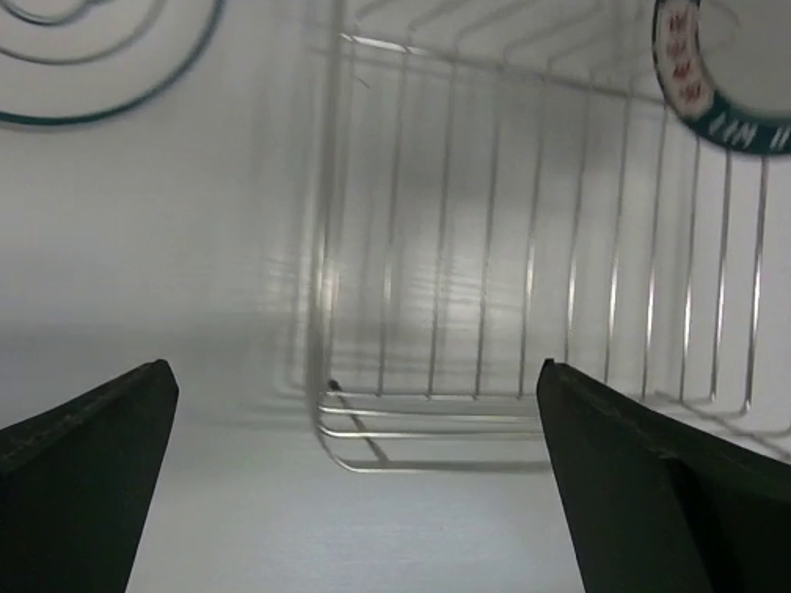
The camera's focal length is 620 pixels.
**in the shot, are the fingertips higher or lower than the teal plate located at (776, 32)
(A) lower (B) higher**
(A) lower

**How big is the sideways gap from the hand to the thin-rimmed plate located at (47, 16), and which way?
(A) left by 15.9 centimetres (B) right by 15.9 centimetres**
(A) left by 15.9 centimetres

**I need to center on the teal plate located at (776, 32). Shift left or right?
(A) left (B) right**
(B) right

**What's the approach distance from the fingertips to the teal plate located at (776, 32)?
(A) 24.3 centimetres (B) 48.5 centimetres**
(A) 24.3 centimetres

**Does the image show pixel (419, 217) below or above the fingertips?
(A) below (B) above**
(B) above

